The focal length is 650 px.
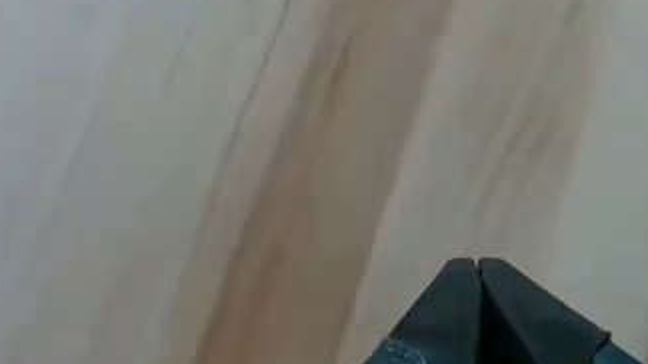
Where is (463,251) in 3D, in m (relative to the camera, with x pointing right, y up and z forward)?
(0.035, -0.017, 0.157)

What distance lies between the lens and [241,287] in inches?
6.00

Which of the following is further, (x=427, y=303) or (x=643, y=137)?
(x=643, y=137)

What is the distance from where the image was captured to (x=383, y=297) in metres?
0.15

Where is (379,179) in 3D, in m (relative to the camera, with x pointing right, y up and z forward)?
(0.014, 0.001, 0.157)

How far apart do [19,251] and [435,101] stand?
9.9cm

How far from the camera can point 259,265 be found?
0.15 metres

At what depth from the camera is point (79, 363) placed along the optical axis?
0.486ft

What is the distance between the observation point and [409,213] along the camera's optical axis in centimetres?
15.7

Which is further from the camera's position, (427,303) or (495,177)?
(495,177)

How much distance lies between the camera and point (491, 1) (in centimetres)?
16.4

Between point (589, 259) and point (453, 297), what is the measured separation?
9.0cm

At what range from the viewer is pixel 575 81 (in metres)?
0.16

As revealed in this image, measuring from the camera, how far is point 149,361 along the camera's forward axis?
0.490ft

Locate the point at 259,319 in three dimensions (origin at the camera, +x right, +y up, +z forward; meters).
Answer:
(-0.014, -0.031, 0.152)

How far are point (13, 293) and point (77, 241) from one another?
0.054 ft

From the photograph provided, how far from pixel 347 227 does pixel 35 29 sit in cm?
8.2

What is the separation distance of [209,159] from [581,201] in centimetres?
9.3

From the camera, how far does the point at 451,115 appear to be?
16.0cm

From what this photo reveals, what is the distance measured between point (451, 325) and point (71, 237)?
0.10 metres
